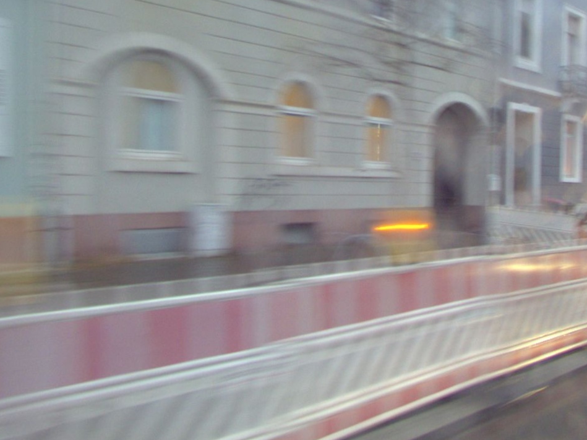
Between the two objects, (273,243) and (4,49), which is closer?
(4,49)

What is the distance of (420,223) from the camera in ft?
51.9

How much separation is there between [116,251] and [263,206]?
3.12 metres

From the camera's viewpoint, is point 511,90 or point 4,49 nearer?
point 4,49

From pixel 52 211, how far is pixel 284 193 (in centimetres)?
471

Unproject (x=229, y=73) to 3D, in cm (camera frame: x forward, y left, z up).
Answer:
(1185, 122, 272)

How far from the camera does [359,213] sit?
14.3 meters

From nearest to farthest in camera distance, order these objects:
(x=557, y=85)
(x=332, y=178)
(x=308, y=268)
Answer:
(x=308, y=268) → (x=332, y=178) → (x=557, y=85)

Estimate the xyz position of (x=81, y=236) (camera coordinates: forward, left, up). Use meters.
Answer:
(10.19, 3.43, -0.26)

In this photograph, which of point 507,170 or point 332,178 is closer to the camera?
point 332,178

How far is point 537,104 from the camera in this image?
19.6m

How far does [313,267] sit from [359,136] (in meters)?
5.94

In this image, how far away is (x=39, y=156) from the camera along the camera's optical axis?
31.9 ft

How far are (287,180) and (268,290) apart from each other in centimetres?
433

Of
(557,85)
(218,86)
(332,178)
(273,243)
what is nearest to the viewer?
(218,86)

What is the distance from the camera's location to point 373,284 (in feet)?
29.6

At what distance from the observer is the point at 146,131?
37.2ft

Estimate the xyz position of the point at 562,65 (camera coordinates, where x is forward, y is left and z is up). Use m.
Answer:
(20.47, -9.26, 5.12)

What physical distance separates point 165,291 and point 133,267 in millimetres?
2137

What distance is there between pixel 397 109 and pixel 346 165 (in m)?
2.34

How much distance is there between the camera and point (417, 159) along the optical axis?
51.5 feet

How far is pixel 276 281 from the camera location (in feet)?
30.2

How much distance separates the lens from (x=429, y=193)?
19732mm
